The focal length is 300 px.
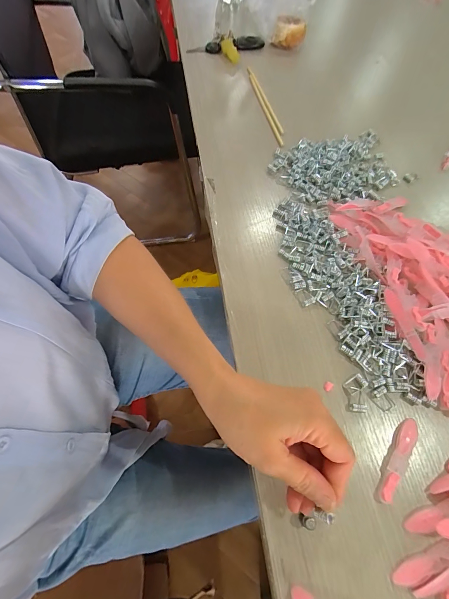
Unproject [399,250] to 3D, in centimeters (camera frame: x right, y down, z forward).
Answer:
(20.4, -5.7, 35.0)

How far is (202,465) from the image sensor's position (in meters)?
0.477

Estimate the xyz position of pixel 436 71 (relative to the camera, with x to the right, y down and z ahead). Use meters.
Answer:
(0.683, -0.735, 0.965)

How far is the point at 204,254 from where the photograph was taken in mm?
1206

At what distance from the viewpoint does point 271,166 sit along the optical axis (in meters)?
0.422

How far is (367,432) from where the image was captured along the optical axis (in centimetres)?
27.9

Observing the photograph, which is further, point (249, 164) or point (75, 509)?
point (249, 164)

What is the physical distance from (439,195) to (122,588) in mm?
1984

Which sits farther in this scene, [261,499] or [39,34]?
[39,34]

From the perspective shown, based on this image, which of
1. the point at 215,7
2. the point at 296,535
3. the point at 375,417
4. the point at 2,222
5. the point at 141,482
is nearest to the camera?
the point at 2,222

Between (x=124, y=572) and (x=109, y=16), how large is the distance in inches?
52.37

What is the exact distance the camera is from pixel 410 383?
300mm

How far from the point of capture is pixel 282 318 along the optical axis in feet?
1.071

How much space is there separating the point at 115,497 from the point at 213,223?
0.376 m

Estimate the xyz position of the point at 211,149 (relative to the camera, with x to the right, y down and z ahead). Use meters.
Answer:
(-0.019, -0.227, 0.455)

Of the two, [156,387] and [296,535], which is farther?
[156,387]

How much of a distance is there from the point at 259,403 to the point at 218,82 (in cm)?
56.3

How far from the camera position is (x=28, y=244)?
23.0cm

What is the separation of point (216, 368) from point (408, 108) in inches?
56.12

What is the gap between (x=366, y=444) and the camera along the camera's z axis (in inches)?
10.81

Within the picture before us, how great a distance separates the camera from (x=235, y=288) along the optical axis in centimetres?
34.2

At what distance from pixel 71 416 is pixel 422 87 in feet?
4.743

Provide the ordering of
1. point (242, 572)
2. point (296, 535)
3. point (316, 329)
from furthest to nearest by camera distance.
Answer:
point (242, 572) > point (316, 329) > point (296, 535)
